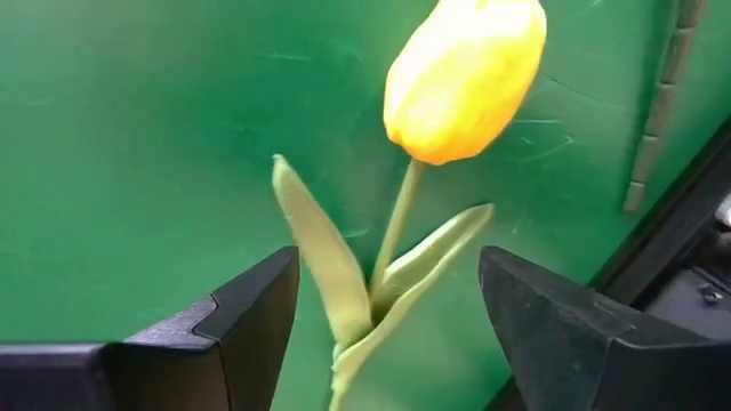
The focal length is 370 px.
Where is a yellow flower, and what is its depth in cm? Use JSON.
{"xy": [463, 70], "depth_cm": 8.9}
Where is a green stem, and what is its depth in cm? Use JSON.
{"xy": [412, 176], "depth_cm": 13.4}
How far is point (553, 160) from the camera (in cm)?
13.8
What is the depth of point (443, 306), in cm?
16.9
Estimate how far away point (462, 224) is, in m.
0.143
